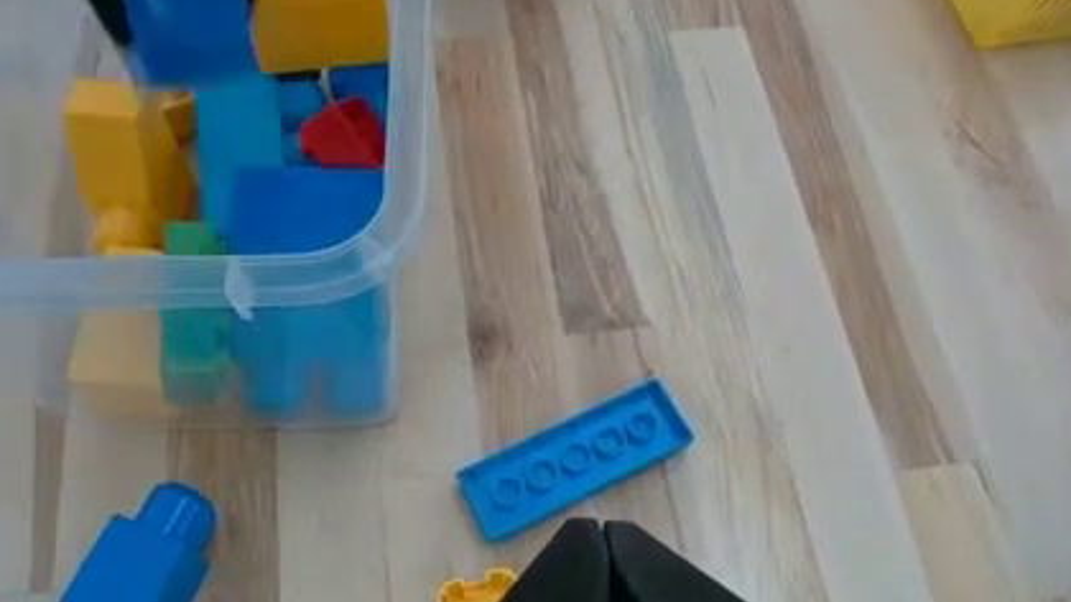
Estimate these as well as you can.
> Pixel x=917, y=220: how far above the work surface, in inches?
0.0 in.
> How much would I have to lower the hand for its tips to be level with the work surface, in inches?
9.0 in.
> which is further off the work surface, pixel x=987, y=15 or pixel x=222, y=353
Pixel x=222, y=353.
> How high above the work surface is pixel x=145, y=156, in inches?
2.1 in.
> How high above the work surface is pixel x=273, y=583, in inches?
0.0 in.
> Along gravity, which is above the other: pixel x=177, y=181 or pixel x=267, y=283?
Pixel x=267, y=283.
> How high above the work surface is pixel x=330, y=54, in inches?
1.6 in.
